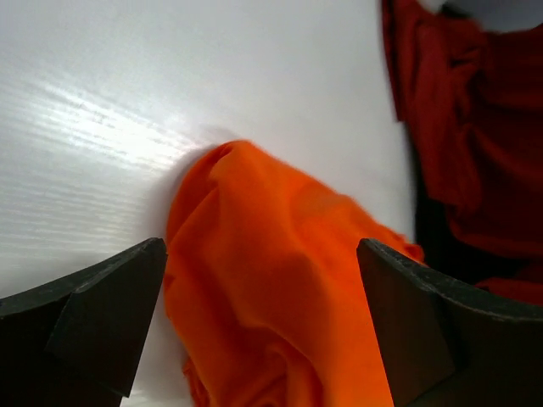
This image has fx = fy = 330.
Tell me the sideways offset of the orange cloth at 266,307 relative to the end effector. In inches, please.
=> Right 0.1 in.
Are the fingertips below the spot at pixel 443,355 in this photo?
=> No.
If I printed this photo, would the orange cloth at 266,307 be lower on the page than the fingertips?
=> Yes.
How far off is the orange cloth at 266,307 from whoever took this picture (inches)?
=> 6.2 in.
